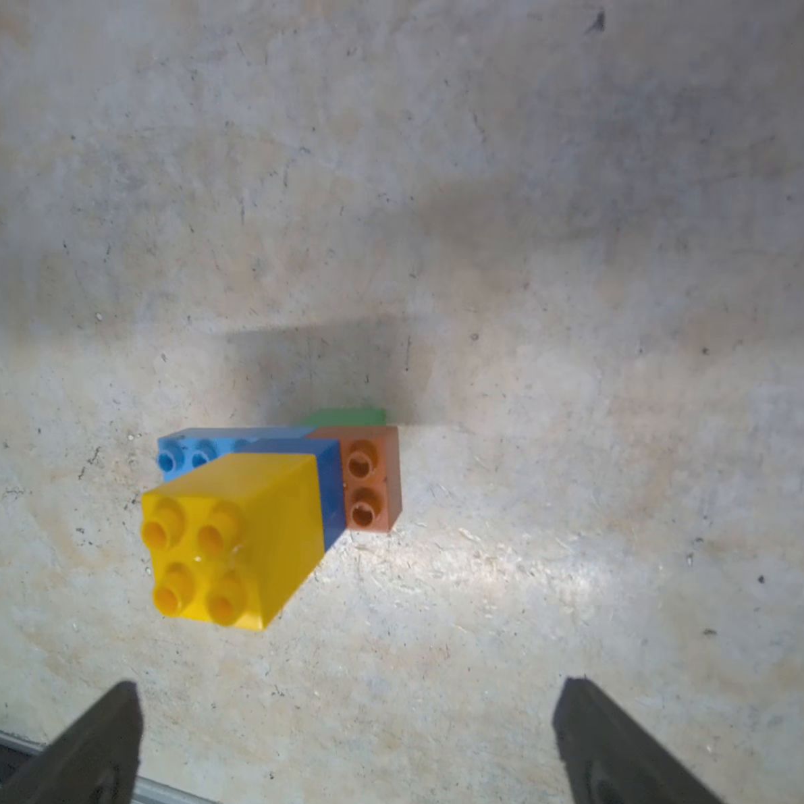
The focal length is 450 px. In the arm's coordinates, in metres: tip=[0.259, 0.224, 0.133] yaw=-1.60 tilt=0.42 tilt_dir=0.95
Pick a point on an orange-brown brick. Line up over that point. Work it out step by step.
Orange-brown brick: at (371, 445)
Spot straight below the gripper: (453, 487)
Gap right in the picture ≈ -0.020 m
Gap up in the picture ≈ 0.030 m
Picture right, in the arm's axes = (cos(yaw), sin(yaw)) = (cos(-1.60), sin(-1.60)) = (-0.029, -1.000)
Picture up, in the arm's axes = (-sin(yaw), cos(yaw)) = (1.000, -0.029)
Move = gap right × picture right + gap up × picture up = -0.020 × (-0.029, -1.000) + 0.030 × (1.000, -0.029) = (0.031, 0.019) m
New position = tip + move = (0.259, 0.224) + (0.031, 0.019) = (0.290, 0.243) m
Length of the move = √(0.031² + 0.019²) = 0.036 m
Lined up already (within 0.02 m)? 0.036 ≥ 0.02, so no
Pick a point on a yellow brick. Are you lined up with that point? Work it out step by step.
Yellow brick: at (231, 532)
Spot straight below the gripper: (453, 487)
Gap right in the picture ≈ -0.035 m
Gap up in the picture ≈ 0.025 m (measured parallel to the ground, though from here the point appears below the landing spot)
Picture right, in the arm's axes = (cos(yaw), sin(yaw)) = (cos(-1.60), sin(-1.60)) = (-0.029, -1.000)
Picture up, in the arm's axes = (-sin(yaw), cos(yaw)) = (1.000, -0.029)
Move = gap right × picture right + gap up × picture up = -0.035 × (-0.029, -1.000) + 0.025 × (1.000, -0.029) = (0.026, 0.034) m
New position = tip + move = (0.259, 0.224) + (0.026, 0.034) = (0.285, 0.258) m
Length of the move = √(0.026² + 0.034²) = 0.043 m
Lined up (within 0.02 m)? 0.043 ≥ 0.02, so no
